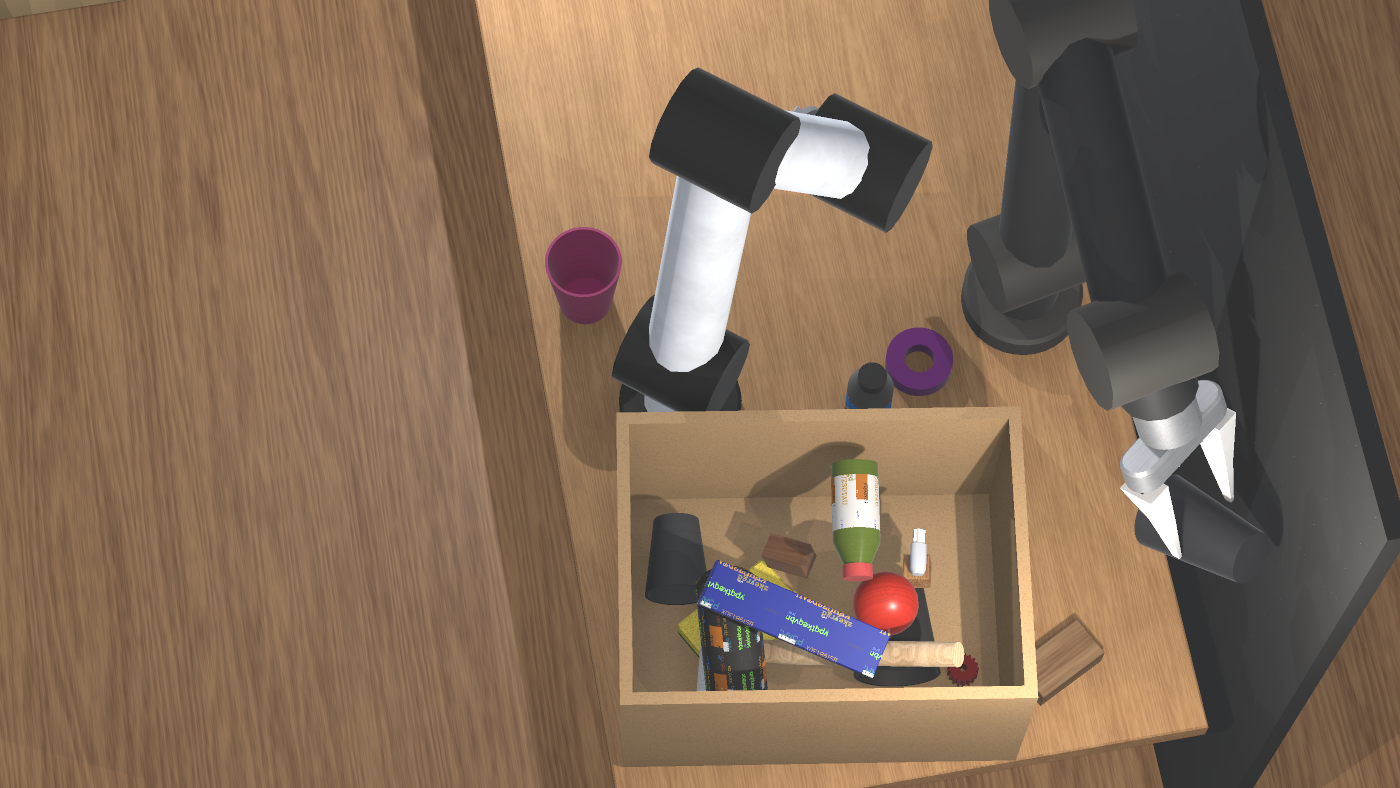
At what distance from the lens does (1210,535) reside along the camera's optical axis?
3.202 metres

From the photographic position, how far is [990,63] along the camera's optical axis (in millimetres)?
3699

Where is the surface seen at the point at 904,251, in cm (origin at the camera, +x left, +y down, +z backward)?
(-22.1, -15.4, -361.3)

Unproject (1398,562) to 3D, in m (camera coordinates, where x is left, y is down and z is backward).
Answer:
(-0.870, 0.210, -4.165)

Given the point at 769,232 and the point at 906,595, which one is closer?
the point at 906,595

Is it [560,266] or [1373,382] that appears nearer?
[560,266]

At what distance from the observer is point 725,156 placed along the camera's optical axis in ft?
9.998

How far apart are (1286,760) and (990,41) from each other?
3.252 ft

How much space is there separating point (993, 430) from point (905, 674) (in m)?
0.279

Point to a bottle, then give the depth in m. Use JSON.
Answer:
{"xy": [869, 388], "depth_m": 3.441}

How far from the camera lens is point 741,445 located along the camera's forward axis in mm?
3360

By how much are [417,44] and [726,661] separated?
139.0 centimetres

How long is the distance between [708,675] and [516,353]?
1017mm

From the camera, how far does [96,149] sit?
4.359 meters

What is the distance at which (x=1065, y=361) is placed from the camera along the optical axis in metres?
3.567

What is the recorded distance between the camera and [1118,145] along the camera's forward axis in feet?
9.946

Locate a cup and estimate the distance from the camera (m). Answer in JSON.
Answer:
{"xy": [583, 273], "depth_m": 3.586}

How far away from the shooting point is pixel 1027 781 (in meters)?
4.055
